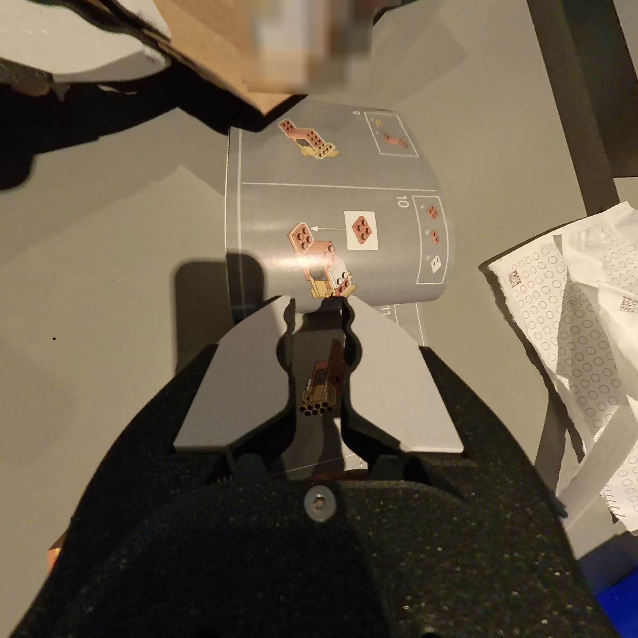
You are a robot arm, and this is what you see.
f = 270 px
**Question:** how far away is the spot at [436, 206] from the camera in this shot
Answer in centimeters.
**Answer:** Around 15.7 cm.

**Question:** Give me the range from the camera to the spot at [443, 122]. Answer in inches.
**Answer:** About 8.8 in from the camera.

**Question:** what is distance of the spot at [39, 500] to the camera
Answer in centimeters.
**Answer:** Somewhere near 13.3 cm.

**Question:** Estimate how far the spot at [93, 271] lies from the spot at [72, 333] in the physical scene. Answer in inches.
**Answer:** About 1.4 in apart.

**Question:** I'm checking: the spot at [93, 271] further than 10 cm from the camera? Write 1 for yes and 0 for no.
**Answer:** 1

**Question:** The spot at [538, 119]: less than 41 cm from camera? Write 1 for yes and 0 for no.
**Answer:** 1

